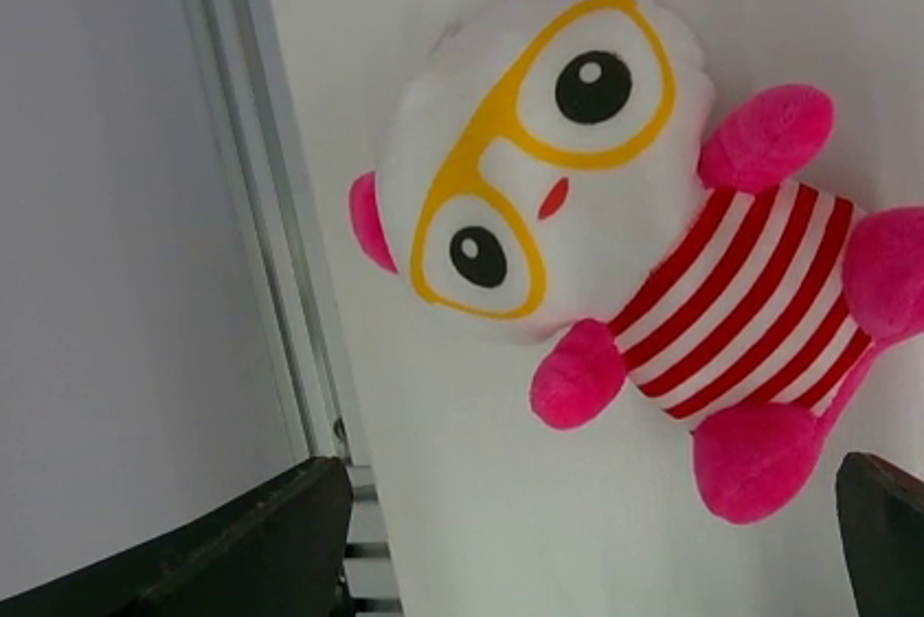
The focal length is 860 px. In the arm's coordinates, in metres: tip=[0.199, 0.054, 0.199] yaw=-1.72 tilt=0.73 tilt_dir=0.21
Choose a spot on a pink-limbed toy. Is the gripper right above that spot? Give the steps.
Pink-limbed toy: pixel (716, 312)
Spot straight below the gripper: (716, 354)
Gap right in the image ≈ 0.000 m
Gap up in the image ≈ 0.013 m
Image right, in the arm's axes = (cos(yaw), sin(yaw)) = (cos(-1.72), sin(-1.72)) = (-0.149, -0.989)
Image up, in the arm's axes = (-sin(yaw), cos(yaw)) = (0.989, -0.149)
Move = gap right × image right + gap up × image up = 0.000 × (-0.149, -0.989) + 0.013 × (0.989, -0.149) = (0.013, -0.002) m
Target = tip + move = (0.199, 0.054) + (0.013, -0.002) = (0.212, 0.052) m
Length of the move = √(0.013² + (-0.002)²) = 0.013 m
Lined up (within 0.02 m)? 0.013 < 0.02, so yes
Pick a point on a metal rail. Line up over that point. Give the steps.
Metal rail: pixel (288, 279)
Spot straight below the gripper: (716, 354)
Gap right in the image ≈ -0.218 m
Gap up in the image ≈ 0.011 m
Image right, in the arm's axes = (cos(yaw), sin(yaw)) = (cos(-1.72), sin(-1.72)) = (-0.149, -0.989)
Image up, in the arm's axes = (-sin(yaw), cos(yaw)) = (0.989, -0.149)
Move = gap right × image right + gap up × image up = -0.218 × (-0.149, -0.989) + 0.011 × (0.989, -0.149) = (0.043, 0.214) m
Target = tip + move = (0.199, 0.054) + (0.043, 0.214) = (0.242, 0.268) m
Length of the move = √(0.043² + 0.214²) = 0.218 m
Lined up to begin with (within 0.02 m)? 0.218 ≥ 0.02, so no
